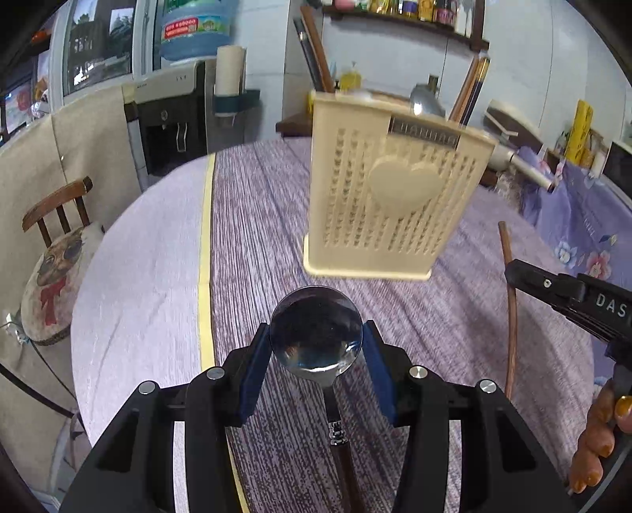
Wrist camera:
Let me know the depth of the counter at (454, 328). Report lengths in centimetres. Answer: It's about 19.2 centimetres away.
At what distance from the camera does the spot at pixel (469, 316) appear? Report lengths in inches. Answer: The camera is 8.0 inches from the spot at pixel (469, 316).
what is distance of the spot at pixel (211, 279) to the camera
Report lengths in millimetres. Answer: Looks like 209 millimetres.
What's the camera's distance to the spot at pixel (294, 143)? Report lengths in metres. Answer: Depth: 0.513 metres.
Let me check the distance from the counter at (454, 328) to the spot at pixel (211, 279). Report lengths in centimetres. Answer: approx 22.9 centimetres
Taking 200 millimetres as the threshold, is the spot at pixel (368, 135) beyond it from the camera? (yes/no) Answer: No.
